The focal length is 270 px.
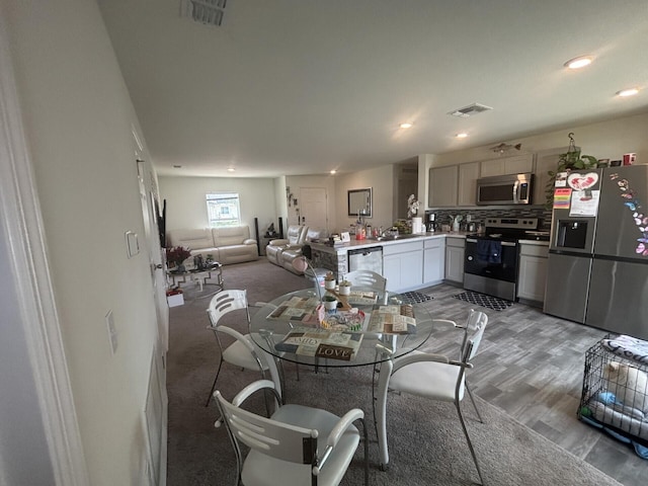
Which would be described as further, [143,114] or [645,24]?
[143,114]

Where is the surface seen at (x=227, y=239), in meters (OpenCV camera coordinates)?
(-2.65, -0.10, 7.43)

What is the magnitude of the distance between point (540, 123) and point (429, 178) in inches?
76.2

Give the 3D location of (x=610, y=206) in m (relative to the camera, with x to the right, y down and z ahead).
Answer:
(2.95, -0.38, 2.80)

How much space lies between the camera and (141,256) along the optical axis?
177 centimetres

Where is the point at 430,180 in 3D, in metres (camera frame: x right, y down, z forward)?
(1.99, -1.16, 5.05)

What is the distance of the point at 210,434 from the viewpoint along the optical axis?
178 centimetres

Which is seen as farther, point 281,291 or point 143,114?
point 281,291

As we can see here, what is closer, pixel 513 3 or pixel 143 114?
pixel 513 3

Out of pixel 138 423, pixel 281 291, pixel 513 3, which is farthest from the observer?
pixel 281 291

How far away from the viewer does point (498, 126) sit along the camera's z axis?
333 cm

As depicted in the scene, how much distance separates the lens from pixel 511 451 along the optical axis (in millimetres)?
1581

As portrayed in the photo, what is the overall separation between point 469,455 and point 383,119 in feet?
9.64

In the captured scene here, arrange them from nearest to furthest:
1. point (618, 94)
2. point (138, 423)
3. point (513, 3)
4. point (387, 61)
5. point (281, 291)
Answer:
point (138, 423), point (513, 3), point (387, 61), point (618, 94), point (281, 291)

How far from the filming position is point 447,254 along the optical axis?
4.63 meters

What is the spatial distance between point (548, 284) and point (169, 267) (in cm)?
576

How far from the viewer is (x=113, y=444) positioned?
30.2 inches

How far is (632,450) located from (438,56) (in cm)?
264

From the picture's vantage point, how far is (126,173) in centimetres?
156

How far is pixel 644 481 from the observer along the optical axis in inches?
55.5

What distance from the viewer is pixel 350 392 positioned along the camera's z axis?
6.89 feet

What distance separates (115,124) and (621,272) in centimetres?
445

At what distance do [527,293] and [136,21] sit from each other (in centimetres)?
468
